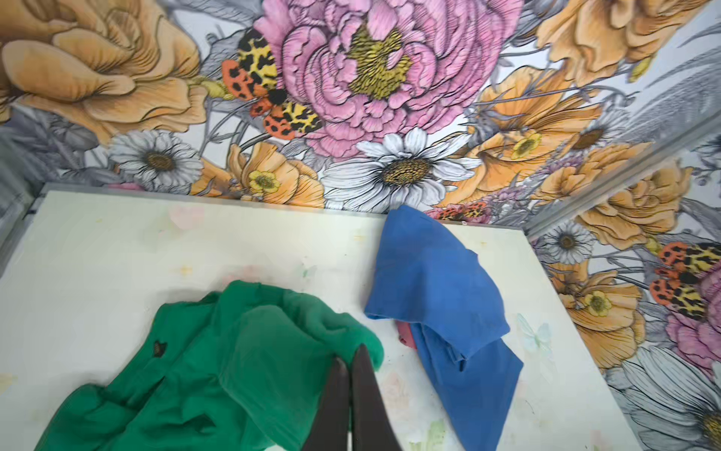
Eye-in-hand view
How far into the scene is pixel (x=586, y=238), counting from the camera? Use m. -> That's 0.718 m.
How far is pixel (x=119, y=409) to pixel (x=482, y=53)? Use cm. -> About 62.3 cm apart.
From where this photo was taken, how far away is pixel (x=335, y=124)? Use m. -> Somewhere near 0.417 m.
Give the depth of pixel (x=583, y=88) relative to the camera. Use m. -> I'd estimate 0.438 m.
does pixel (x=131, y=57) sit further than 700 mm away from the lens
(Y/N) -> N
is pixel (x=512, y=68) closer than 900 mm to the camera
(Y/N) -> Y
